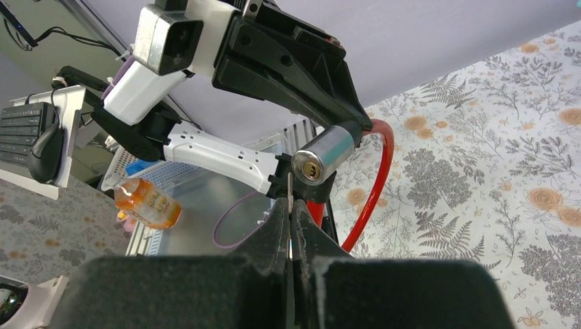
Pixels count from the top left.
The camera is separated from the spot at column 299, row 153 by 7 in.
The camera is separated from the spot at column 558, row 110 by 21 in.
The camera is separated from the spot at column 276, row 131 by 34 in.
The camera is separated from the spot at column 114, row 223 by 84 in.
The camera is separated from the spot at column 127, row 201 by 28 in.
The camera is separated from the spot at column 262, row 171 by 20 in.
